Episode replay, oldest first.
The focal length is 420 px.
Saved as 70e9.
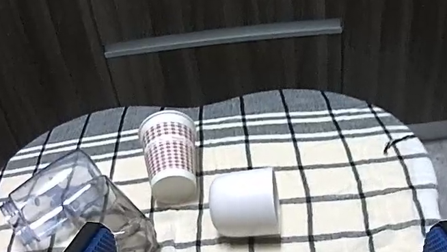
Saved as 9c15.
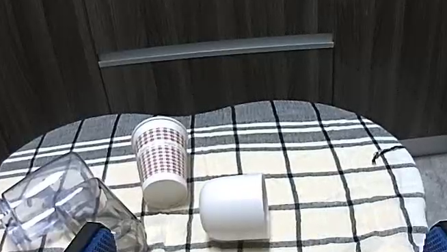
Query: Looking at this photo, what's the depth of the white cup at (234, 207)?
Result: 399 millimeters
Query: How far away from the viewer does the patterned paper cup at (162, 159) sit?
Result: 468 millimeters
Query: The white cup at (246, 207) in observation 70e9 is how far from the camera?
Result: 393 millimeters
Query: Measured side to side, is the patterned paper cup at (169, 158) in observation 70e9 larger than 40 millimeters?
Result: Yes
